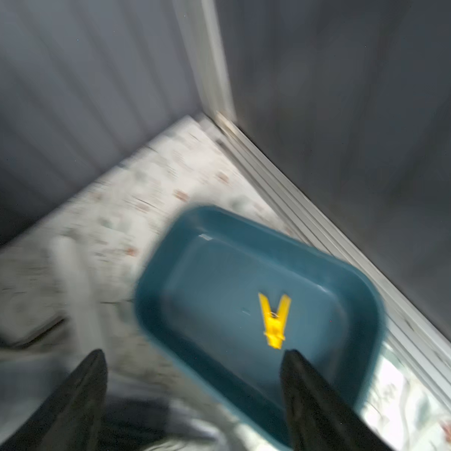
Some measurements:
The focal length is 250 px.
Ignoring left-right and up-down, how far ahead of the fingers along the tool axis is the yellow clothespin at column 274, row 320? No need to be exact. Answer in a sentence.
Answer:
Counting only the direction the gripper points, the yellow clothespin at column 274, row 320 is ahead of the jaw tips by 16 centimeters.
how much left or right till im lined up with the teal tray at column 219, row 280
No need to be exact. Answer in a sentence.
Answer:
Laterally, the teal tray at column 219, row 280 lies away from the gripper tips by 3 centimeters right.
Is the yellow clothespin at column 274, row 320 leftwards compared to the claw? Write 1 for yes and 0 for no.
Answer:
0
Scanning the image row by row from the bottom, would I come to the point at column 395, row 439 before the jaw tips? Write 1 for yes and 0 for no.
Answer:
1.
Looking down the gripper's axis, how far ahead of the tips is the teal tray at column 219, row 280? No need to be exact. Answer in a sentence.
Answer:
Looking down the gripper's axis, the fingertips are behind the teal tray at column 219, row 280 by 21 centimeters.
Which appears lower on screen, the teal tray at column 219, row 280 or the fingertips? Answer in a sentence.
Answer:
In the image, the fingertips appear lower than the teal tray at column 219, row 280.
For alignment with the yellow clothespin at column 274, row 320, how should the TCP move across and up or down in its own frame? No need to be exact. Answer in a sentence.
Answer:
To line the gripper up with the yellow clothespin at column 274, row 320 in its own frame, it should move 9 centimeters right and 14 centimeters down.
